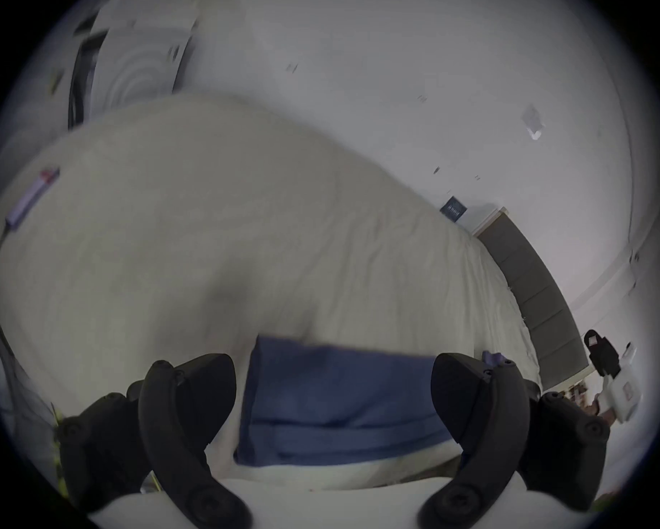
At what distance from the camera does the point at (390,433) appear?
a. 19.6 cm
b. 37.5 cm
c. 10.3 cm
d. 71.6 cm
a.
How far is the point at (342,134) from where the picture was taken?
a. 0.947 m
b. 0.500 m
a.
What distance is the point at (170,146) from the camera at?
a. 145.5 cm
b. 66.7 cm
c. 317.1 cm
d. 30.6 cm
d.
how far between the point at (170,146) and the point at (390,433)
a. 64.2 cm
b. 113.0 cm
a.
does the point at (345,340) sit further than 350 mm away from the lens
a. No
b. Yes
a.
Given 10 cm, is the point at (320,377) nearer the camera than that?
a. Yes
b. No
b.
